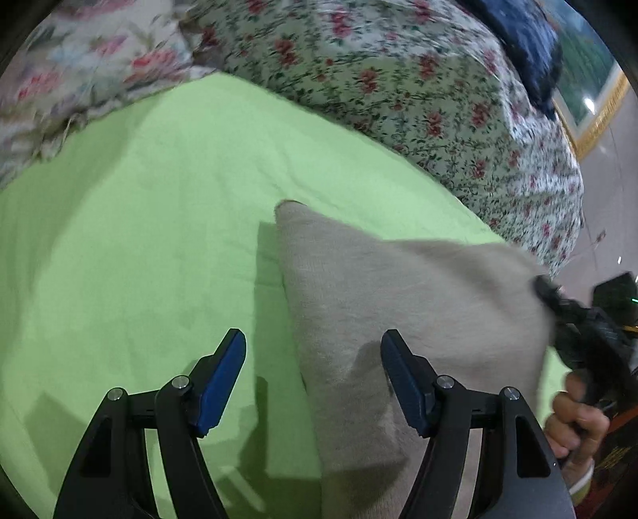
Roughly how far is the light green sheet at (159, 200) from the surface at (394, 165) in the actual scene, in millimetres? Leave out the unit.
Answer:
349
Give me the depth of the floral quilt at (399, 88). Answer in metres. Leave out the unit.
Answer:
0.30
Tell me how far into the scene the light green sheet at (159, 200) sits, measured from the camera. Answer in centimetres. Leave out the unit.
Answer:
17
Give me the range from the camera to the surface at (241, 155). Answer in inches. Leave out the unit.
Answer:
9
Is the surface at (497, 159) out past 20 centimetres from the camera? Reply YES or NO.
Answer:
YES
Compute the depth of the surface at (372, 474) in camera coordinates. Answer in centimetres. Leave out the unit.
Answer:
8
